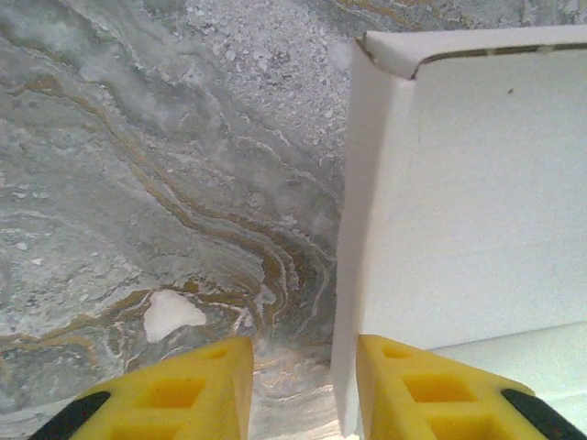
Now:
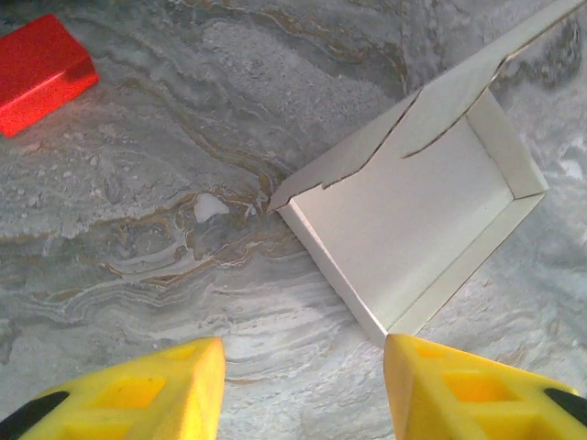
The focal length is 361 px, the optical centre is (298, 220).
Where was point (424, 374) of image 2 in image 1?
on the gripper
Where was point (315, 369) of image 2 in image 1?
out of view
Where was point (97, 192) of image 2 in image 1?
out of view
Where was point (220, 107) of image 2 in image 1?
[206, 135]
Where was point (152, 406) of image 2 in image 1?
on the gripper
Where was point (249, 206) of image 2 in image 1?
[241, 312]
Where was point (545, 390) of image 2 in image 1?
on the gripper
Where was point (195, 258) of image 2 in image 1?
hidden
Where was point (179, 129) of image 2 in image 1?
[127, 174]
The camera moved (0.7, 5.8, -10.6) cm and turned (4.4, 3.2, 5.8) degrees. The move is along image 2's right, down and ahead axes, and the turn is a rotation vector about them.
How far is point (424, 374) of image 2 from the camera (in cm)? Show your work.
Same point in image 1: it moves with the camera, so can't triangulate
Depth ~ 6.8 cm
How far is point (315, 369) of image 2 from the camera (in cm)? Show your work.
Same point in image 1: out of view, so can't triangulate
Depth ~ 24.5 cm
